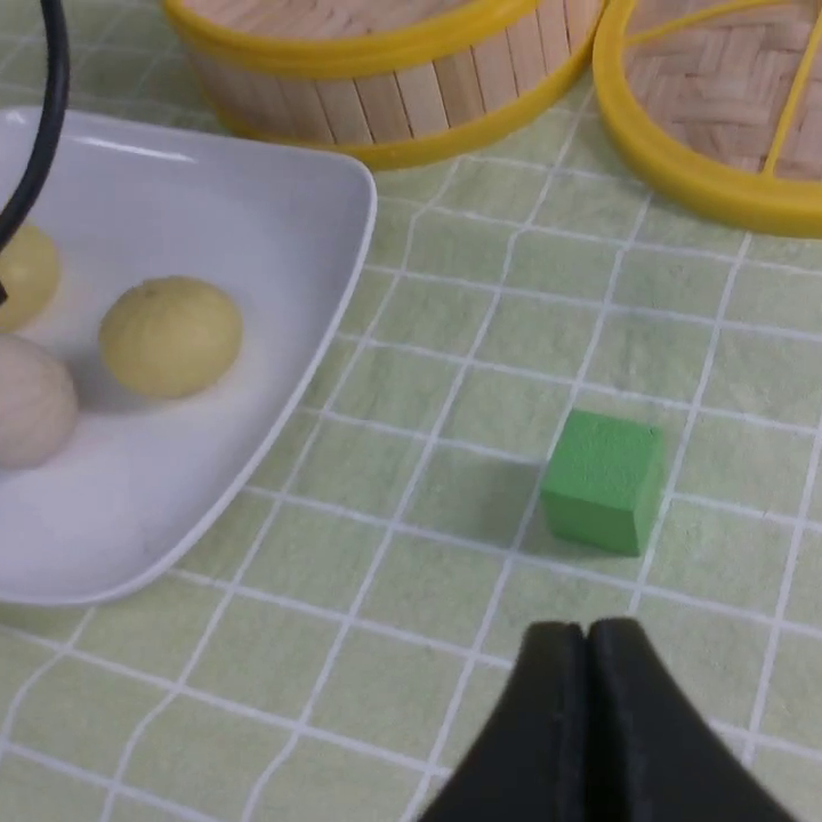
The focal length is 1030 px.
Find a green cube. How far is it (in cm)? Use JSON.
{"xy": [605, 466], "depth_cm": 35.9}
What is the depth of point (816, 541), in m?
0.373
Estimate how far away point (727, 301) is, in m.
0.435
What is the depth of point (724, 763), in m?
0.084
